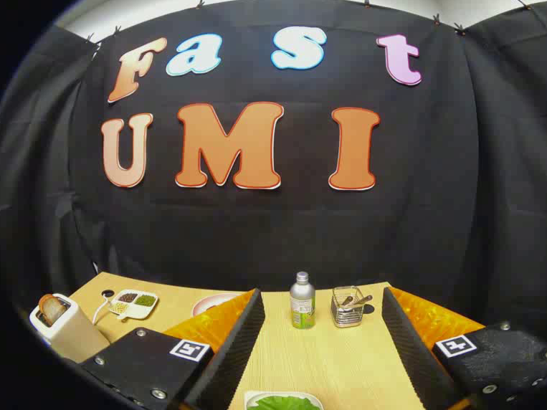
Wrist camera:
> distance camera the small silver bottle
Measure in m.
0.509
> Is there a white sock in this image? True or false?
False.
